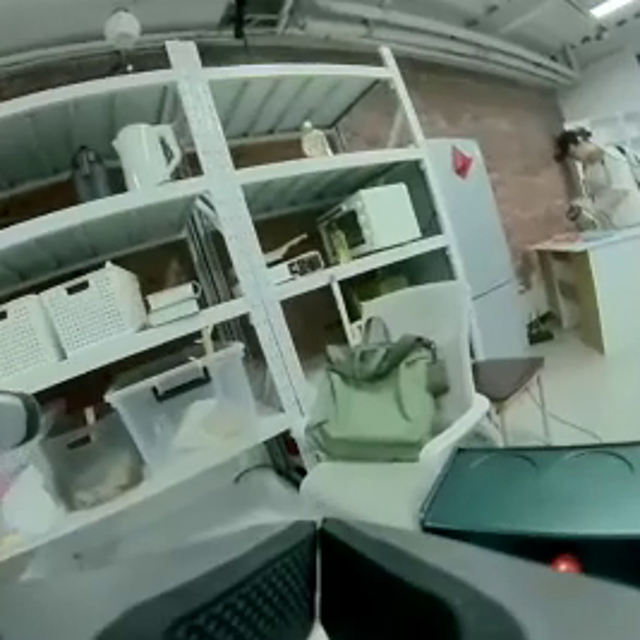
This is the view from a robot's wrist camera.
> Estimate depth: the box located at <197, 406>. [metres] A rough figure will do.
1.04
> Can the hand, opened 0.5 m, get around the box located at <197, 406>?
Yep.
